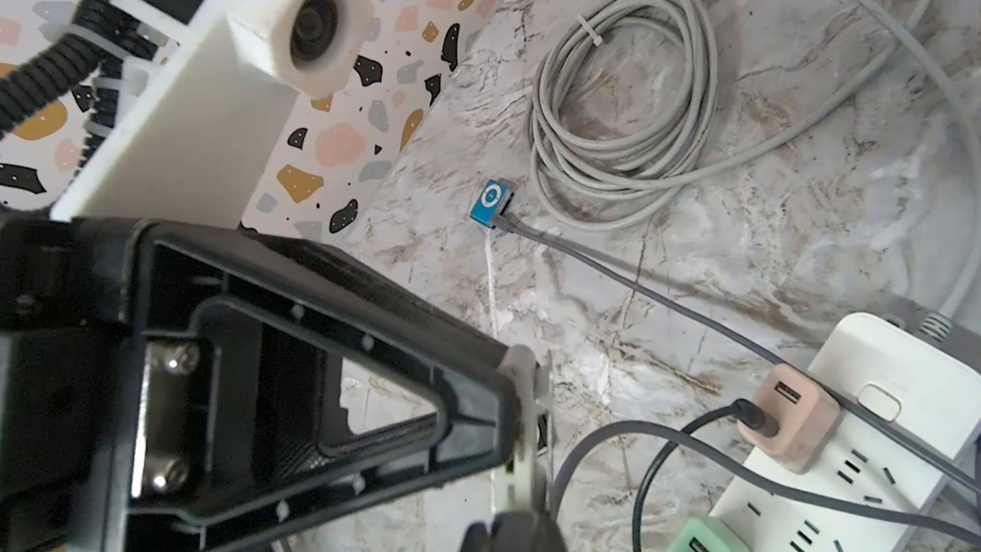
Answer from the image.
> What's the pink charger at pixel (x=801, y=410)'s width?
around 1.6 inches
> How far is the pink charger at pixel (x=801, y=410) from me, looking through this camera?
around 10.6 inches
